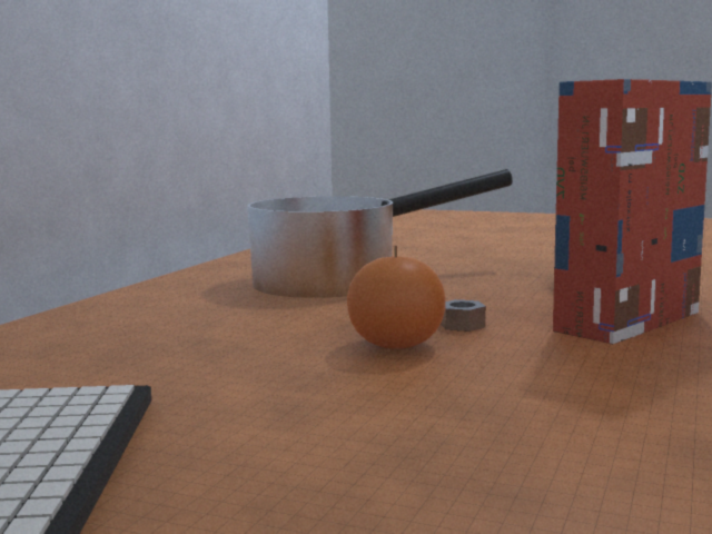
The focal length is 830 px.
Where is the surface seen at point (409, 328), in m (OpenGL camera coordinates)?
(0.044, -0.050, -0.672)

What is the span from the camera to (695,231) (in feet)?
2.57

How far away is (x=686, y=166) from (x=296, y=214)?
394 millimetres

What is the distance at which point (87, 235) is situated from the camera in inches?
43.30

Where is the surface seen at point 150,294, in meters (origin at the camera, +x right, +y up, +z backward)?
(-0.233, -0.031, -0.942)

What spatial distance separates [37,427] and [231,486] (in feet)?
0.44

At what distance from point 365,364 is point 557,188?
23.3 cm

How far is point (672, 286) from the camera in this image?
0.77 m

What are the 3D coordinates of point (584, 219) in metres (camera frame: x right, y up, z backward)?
(0.197, 0.041, -0.709)

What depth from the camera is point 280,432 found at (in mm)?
526

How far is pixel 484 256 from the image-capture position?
3.764ft

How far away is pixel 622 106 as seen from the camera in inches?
26.33

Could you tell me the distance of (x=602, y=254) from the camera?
27.60 inches

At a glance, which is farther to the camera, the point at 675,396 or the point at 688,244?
the point at 688,244

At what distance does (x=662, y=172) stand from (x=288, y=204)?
47.5cm

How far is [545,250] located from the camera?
46.61 inches

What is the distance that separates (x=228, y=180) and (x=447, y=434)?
0.97 meters

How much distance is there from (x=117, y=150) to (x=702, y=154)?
0.76 meters

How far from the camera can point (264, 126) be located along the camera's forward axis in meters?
1.51
